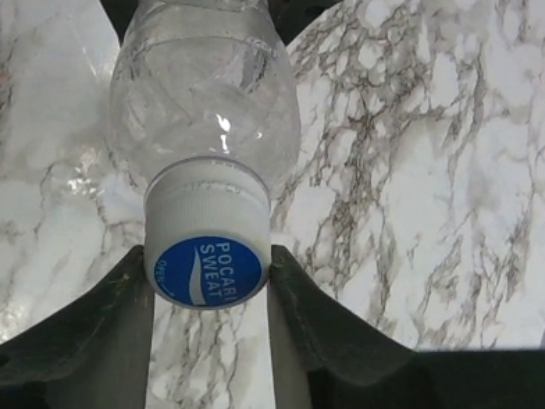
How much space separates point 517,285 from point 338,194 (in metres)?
0.26

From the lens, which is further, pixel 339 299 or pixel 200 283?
pixel 339 299

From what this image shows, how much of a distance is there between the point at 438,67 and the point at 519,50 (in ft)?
0.42

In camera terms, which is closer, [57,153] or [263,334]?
[57,153]

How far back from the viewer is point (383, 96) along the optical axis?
1.716 ft

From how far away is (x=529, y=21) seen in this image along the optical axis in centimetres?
62.8

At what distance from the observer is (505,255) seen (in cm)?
60.8

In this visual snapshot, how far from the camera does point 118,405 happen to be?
0.10 m

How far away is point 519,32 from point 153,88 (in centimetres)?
59.0

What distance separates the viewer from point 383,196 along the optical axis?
1.718 ft

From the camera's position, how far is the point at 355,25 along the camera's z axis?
1.662ft

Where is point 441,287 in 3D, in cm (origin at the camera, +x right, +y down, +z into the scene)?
(16.8, 8.2, 56.1)

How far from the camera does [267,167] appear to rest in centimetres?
13.7

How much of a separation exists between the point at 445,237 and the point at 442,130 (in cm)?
10.8

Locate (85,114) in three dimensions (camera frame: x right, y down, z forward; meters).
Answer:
(-0.136, -0.065, 0.386)

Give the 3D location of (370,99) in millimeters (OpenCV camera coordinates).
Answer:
(91, -98, 516)

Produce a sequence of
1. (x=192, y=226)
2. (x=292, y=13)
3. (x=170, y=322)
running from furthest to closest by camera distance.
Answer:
1. (x=170, y=322)
2. (x=292, y=13)
3. (x=192, y=226)

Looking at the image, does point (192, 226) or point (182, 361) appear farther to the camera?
point (182, 361)

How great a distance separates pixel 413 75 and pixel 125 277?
479 millimetres

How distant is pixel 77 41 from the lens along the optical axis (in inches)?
15.07

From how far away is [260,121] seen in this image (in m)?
0.14

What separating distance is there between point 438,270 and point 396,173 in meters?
0.11

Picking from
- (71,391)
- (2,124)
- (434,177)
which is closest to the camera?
(71,391)
